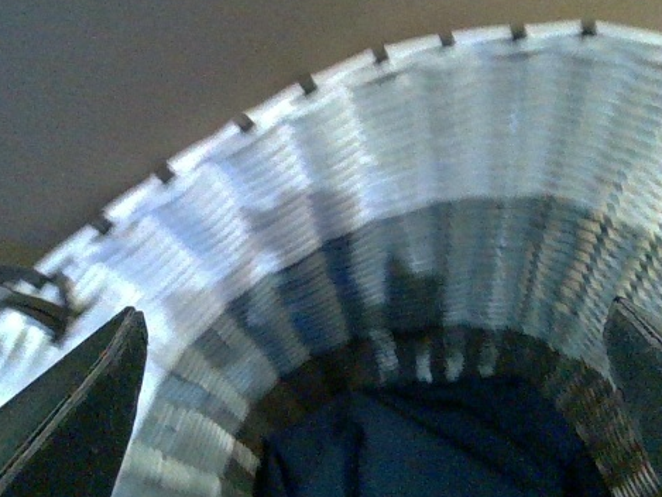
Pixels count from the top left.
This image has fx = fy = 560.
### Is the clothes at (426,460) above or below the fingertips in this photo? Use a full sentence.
The clothes at (426,460) appears below the fingertips in the photo.

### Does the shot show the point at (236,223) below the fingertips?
No.

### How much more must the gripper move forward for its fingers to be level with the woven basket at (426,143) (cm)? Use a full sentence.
Looking down the gripper's axis, the fingertips are behind the woven basket at (426,143) by 21.0 centimeters.

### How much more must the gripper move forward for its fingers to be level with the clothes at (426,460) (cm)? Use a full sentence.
Looking down the gripper's axis, the fingertips are behind the clothes at (426,460) by 20.0 centimeters.

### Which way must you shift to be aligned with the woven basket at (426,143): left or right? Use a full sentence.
To grasp the woven basket at (426,143), the jaws have to slide right.

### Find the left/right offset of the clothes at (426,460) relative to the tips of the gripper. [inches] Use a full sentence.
The lateral move that lines the hand up with the clothes at (426,460) is 3.2 inches to the right.

